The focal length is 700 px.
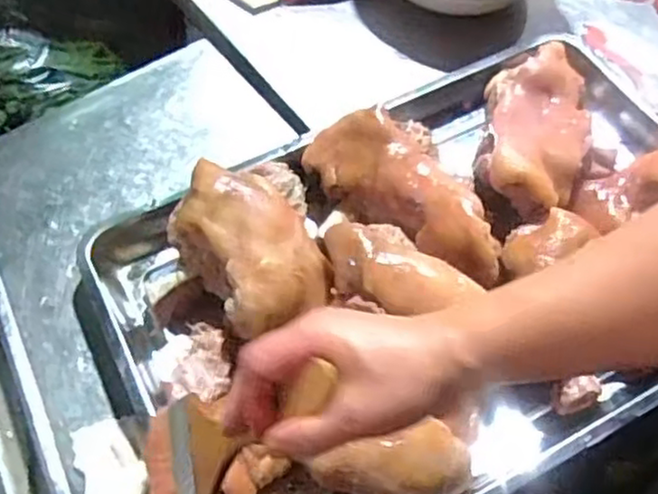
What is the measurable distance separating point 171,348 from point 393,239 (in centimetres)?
23.1

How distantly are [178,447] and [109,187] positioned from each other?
1.157ft

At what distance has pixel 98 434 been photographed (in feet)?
1.99

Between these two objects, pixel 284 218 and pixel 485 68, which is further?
pixel 485 68

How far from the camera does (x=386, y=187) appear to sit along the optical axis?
26.38 inches

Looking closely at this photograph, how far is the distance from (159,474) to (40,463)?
5.23 inches

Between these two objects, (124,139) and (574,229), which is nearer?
(574,229)

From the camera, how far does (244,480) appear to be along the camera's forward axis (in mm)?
505

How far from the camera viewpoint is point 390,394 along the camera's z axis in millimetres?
374

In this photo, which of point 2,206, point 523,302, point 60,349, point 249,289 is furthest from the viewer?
point 2,206

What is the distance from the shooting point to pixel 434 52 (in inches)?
35.04

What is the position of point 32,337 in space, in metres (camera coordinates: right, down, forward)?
(-0.276, 0.085, 0.655)

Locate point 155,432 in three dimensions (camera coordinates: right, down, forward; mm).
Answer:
(-129, 138, 523)

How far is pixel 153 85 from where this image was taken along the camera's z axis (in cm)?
83.9

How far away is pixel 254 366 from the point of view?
1.300 ft

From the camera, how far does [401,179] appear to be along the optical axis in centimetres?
66.0

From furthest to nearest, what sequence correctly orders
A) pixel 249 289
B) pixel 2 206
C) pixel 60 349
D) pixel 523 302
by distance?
pixel 2 206 → pixel 60 349 → pixel 249 289 → pixel 523 302

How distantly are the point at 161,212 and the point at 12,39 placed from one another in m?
0.45

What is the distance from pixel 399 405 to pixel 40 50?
0.83 m

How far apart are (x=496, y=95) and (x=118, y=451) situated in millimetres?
497

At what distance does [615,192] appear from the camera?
69.8 cm

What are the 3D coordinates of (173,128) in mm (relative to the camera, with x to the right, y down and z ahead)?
(-176, -134, 791)

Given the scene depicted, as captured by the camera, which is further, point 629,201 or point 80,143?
point 80,143
